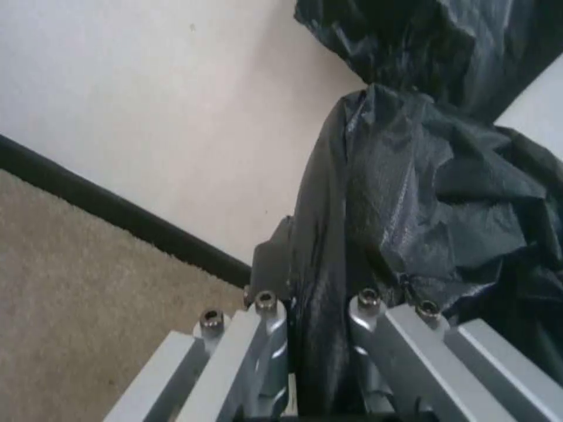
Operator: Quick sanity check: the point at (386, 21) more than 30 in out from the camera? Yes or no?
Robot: No
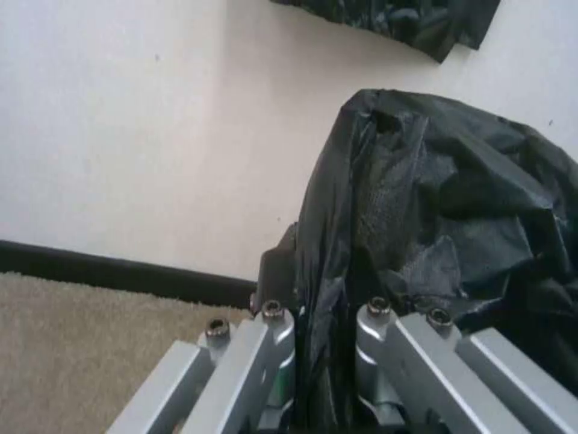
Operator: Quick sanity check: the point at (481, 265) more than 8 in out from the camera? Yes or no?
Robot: No
